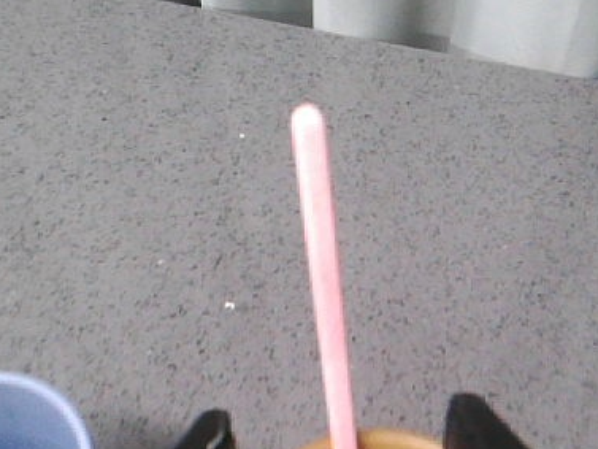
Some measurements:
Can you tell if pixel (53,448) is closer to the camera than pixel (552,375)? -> yes
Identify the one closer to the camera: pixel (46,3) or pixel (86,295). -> The closer one is pixel (86,295).
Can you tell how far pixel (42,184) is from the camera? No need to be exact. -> Estimated at 45 cm.
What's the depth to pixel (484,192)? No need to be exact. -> About 42 cm.
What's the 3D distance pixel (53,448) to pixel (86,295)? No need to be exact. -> They're about 13 cm apart.
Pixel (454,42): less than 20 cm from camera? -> no
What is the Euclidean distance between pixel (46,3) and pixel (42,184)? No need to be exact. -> Roughly 16 cm in a straight line.
